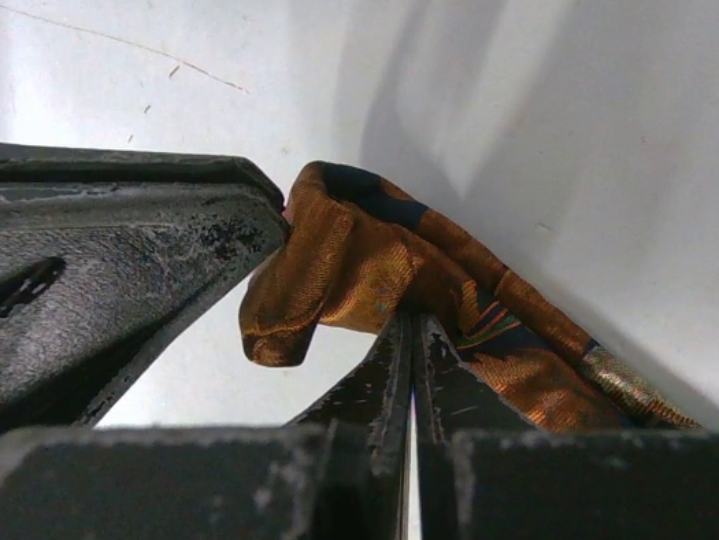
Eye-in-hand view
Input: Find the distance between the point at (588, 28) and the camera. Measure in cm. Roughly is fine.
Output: 11 centimeters
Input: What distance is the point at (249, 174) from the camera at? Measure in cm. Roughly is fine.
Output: 11 centimeters
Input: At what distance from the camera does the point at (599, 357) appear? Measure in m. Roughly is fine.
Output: 0.13 meters
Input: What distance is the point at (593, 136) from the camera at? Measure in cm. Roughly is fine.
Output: 12 centimeters
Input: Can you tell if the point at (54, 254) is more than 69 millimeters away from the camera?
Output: yep
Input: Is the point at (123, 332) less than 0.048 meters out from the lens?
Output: nope
